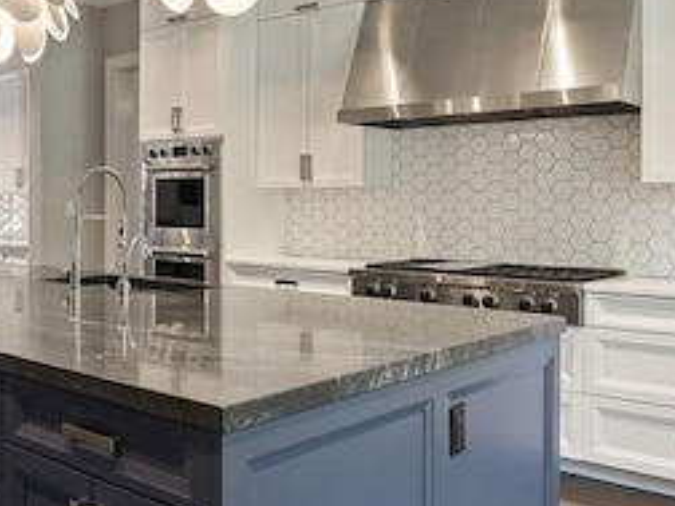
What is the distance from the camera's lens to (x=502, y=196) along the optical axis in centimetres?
467

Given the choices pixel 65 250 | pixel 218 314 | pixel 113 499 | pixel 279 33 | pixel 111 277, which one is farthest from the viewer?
pixel 65 250

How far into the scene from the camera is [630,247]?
4.32 meters

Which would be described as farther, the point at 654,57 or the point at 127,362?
the point at 654,57

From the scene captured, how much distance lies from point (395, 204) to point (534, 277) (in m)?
1.21

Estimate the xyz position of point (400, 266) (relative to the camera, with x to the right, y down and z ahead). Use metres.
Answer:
(0.29, 0.06, 4.43)

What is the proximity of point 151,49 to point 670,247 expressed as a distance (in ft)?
10.9

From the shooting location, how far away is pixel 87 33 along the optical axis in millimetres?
6917

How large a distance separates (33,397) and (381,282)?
8.74 feet

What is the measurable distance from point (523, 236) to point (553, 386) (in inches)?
83.8

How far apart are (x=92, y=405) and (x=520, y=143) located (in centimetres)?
339

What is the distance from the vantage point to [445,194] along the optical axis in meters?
4.87

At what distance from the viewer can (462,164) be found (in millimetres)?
4809

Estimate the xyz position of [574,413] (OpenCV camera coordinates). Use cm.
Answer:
(99, 68, 395)

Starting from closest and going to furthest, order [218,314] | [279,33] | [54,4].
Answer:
1. [218,314]
2. [54,4]
3. [279,33]

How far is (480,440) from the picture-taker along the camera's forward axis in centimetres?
219

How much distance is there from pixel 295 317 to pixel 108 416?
0.87 m

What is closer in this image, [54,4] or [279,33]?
[54,4]

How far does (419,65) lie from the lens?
437 centimetres

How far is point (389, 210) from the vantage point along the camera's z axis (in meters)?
5.08

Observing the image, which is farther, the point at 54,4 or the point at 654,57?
the point at 654,57

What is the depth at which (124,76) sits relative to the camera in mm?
6879

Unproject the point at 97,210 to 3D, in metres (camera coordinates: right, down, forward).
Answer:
(-2.03, -0.36, 6.94)
